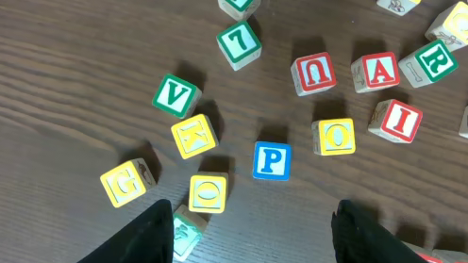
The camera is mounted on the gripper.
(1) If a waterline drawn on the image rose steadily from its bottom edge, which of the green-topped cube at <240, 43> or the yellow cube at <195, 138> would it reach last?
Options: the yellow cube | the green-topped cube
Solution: the green-topped cube
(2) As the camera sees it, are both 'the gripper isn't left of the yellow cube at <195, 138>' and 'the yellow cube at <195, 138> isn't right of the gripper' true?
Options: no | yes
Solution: yes
